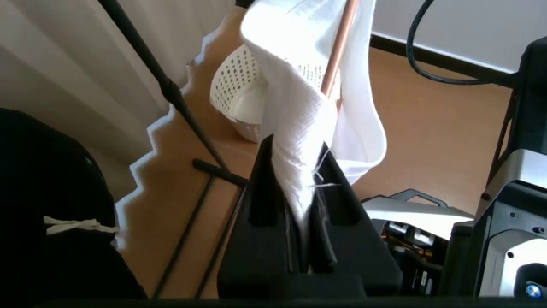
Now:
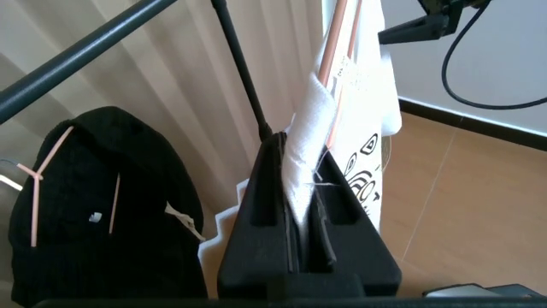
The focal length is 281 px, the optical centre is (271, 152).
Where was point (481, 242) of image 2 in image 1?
[385, 154]
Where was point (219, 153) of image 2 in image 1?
[116, 100]
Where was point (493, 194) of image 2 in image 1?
[396, 110]
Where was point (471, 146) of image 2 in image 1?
[380, 64]
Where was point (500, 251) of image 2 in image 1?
[399, 160]
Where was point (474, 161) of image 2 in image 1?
[382, 79]
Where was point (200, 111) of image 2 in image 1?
[74, 53]
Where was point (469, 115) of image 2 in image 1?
[380, 31]
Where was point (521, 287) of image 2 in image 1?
[413, 190]
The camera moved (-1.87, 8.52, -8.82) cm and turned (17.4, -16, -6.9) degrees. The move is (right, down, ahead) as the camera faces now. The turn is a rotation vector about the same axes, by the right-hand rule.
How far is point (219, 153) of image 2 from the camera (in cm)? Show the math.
Match in image 1: (116, 100)
Lens distortion: small
Without the rotation = (116, 100) rotated by (-17.4, 16, 6.9) degrees = (210, 176)
Disparity in y = 176 − 153 = 23 px
Pixels from centre = 176 − 152 = 24 px
Depth = (focal length × move down − pixels from centre × move ahead) / disparity = (281 × 8.52 − 24 × (-8.82)) / 23 = (2394.12 − (-211.68)) / 23 = 2605.8 / 23 = 113.3 cm
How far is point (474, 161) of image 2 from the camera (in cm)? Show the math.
Match in image 1: (382, 79)
Lens distortion: small
Without the rotation = (382, 79) rotated by (-17.4, 16, 6.9) degrees = (487, 182)
Disparity in y = 182 − 161 = 21 px
Pixels from centre = 182 − 152 = 30 px
Depth = (focal length × move down − pixels from centre × move ahead) / disparity = (281 × 8.52 − 30 × (-8.82)) / 21 = (2394.12 − (-264.6)) / 21 = 2658.72 / 21 = 126.6 cm
